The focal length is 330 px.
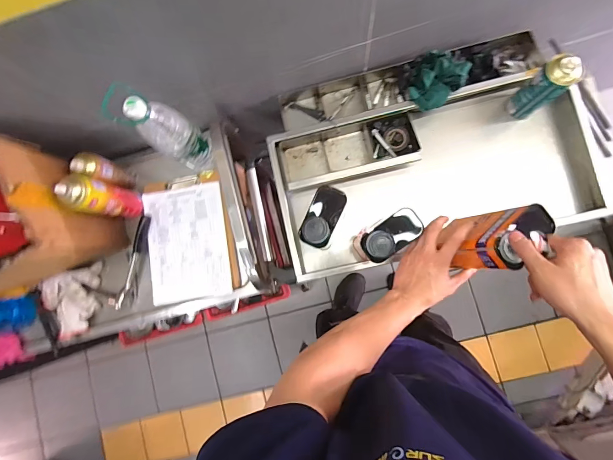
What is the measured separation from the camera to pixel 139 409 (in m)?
1.666

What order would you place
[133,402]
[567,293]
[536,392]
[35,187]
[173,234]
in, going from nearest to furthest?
[567,293] < [35,187] < [173,234] < [536,392] < [133,402]

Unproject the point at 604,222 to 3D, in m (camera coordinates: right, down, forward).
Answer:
(1.275, -0.030, 1.422)

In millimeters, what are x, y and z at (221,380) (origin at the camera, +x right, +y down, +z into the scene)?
(-402, 716, 1582)

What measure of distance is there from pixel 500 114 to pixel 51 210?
1052mm

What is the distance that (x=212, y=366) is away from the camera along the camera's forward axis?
5.206 ft

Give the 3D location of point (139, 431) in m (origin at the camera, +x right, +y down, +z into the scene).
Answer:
(-0.794, 0.961, 1.588)

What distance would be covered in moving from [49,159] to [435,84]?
0.877 m

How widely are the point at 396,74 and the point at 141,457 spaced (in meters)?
1.913

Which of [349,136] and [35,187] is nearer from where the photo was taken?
[35,187]

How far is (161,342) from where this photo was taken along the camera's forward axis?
156.9 cm

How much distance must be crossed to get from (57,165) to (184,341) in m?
1.052

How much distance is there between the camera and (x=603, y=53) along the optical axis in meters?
1.450

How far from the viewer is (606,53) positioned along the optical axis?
144.2 cm

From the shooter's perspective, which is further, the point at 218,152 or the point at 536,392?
the point at 536,392

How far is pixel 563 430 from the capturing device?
45.38 inches

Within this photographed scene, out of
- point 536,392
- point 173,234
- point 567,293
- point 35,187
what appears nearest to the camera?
point 567,293

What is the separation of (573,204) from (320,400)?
0.796m

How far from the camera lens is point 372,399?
15.11 inches

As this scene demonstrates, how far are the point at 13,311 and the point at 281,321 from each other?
99.3cm

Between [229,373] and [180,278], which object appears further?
[229,373]

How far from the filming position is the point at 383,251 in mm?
566

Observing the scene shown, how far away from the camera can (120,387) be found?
1.718m
